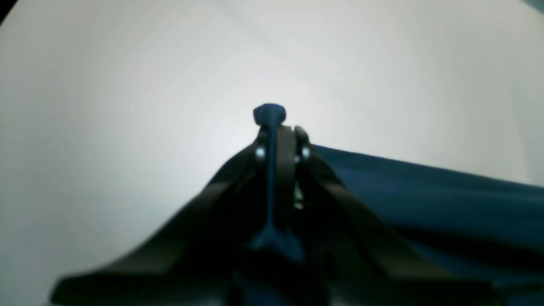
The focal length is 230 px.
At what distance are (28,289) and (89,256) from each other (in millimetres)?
38

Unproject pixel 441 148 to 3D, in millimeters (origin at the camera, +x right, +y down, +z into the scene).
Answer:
(145, -6, 202)

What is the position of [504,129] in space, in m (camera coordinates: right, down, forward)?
(0.215, -0.024, 0.215)

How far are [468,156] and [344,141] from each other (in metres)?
0.111

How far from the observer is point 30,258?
5.84 inches

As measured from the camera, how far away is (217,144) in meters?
0.191

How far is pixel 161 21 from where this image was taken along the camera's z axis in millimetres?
224

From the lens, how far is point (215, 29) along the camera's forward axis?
236 mm

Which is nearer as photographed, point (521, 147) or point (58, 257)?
point (58, 257)

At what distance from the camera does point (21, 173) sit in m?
0.171

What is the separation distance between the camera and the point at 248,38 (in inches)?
9.36

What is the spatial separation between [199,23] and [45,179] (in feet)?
0.625

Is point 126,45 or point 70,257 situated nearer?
point 70,257

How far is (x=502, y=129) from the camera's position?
0.703 feet

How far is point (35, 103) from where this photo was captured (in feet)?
0.625

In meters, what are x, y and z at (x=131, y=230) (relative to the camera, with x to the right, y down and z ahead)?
(-0.100, 0.052, 0.159)

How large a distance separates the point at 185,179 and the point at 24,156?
0.128 meters

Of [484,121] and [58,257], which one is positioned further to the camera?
[484,121]

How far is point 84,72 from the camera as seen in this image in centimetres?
20.0

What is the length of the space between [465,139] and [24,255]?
0.353m

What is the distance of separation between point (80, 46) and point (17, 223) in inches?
5.93
